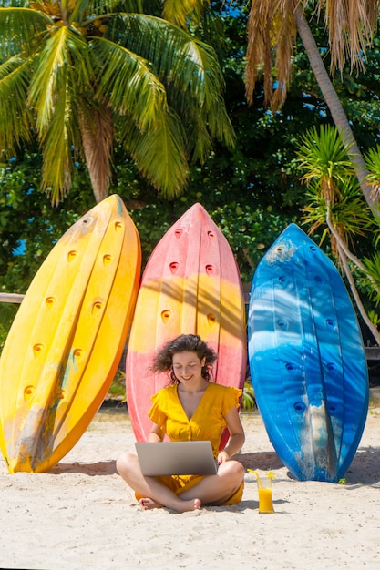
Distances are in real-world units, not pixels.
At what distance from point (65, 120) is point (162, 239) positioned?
3351 mm

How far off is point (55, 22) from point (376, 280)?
601 cm

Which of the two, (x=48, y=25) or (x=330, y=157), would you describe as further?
(x=48, y=25)

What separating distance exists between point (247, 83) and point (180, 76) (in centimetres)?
115

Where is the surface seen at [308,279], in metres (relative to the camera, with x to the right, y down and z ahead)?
(0.96, -0.04, 6.64)

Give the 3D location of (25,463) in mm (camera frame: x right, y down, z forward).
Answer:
(-1167, 1267, 5828)

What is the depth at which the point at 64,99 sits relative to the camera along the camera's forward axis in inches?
392

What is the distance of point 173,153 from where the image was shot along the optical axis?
33.4 ft

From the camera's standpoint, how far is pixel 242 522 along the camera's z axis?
13.6ft

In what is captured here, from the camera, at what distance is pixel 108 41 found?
1030cm

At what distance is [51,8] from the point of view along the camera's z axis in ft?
34.6

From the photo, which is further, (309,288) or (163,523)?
(309,288)

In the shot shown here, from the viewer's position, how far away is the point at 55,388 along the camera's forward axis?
20.1 ft

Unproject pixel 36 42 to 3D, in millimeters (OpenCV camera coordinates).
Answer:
(-2036, -3230, 10898)

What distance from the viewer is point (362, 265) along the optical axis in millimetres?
7680

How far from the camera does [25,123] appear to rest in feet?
35.0

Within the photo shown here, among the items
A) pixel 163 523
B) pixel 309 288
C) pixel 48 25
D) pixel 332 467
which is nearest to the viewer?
pixel 163 523

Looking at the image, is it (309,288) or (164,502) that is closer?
(164,502)

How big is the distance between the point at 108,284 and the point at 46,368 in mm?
940

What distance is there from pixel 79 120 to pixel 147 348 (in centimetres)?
516

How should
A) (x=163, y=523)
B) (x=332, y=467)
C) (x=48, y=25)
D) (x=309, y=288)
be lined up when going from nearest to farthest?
(x=163, y=523)
(x=332, y=467)
(x=309, y=288)
(x=48, y=25)

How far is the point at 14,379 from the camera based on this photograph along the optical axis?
246 inches

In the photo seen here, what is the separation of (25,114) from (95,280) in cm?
460
